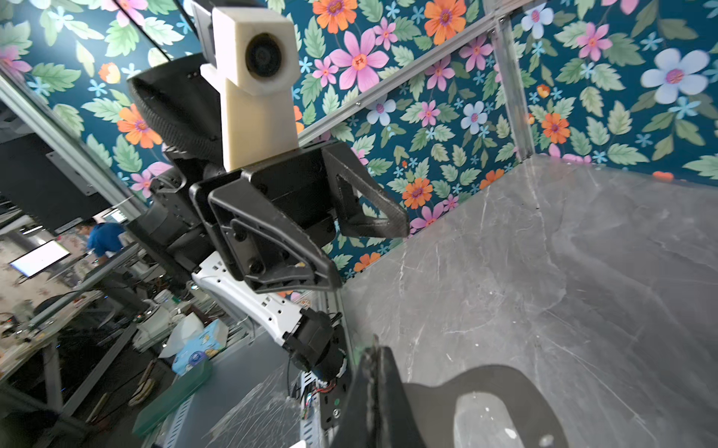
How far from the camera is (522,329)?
1.370 ft

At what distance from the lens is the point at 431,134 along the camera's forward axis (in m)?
0.760

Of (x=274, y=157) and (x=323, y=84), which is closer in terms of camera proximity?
(x=274, y=157)

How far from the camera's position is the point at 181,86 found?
0.178 m

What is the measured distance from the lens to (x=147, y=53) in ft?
1.750

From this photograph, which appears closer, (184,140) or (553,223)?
(184,140)

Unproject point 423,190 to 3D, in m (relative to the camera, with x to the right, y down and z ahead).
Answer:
(0.154, -0.078, 0.815)

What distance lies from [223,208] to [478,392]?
0.423 metres

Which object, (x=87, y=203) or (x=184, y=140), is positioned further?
(x=87, y=203)

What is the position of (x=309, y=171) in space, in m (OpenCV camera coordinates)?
(-0.047, -0.030, 0.175)

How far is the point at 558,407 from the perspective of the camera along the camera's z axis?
1.066 ft

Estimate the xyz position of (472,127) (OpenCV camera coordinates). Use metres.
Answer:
(0.297, -0.260, 0.785)

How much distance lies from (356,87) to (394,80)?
0.329ft

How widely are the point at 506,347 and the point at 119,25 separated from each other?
92.6 cm

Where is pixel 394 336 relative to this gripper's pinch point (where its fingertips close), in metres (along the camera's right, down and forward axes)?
(0.039, 0.184, 0.429)

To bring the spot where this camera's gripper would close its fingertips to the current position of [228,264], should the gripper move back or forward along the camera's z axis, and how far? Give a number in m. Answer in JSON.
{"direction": "forward", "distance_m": 0.057}

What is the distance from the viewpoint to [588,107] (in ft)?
1.958

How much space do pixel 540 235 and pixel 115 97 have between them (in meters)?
0.957

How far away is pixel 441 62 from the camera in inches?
27.40

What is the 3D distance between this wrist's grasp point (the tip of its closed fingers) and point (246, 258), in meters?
0.092

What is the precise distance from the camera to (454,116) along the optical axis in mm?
759

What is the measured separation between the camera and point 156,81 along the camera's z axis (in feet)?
0.555

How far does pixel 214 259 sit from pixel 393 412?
0.471 m

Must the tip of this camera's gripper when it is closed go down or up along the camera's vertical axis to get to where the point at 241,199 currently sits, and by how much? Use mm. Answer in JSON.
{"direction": "up", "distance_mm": 59}

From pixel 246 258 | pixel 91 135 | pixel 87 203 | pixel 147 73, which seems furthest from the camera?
pixel 87 203

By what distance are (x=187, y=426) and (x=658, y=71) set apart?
3.979 feet

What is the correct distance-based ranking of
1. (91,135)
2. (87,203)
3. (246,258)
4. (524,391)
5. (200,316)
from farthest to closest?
(200,316) > (87,203) > (91,135) > (524,391) > (246,258)
